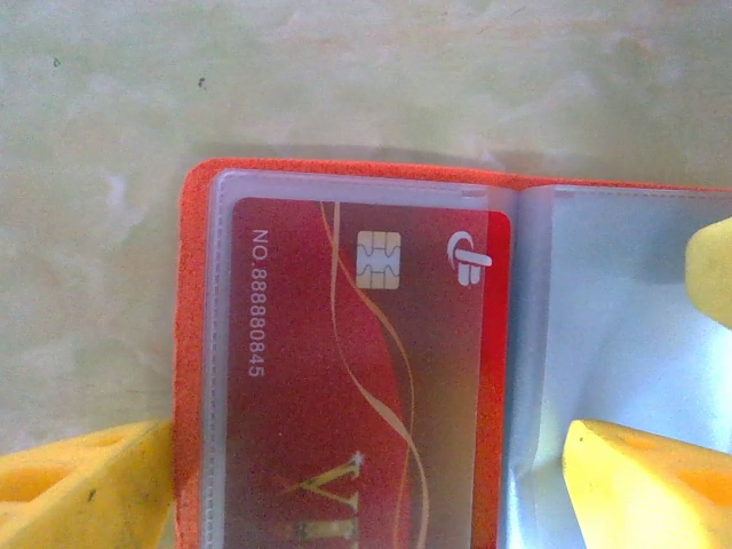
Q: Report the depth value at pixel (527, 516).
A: Approx. 3.7 in
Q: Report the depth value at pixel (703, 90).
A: Approx. 4.3 in
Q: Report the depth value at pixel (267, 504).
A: Approx. 3.4 in
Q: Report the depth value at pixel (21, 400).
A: Approx. 3.6 in
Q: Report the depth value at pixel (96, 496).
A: Approx. 2.6 in
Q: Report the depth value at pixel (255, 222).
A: Approx. 3.4 in
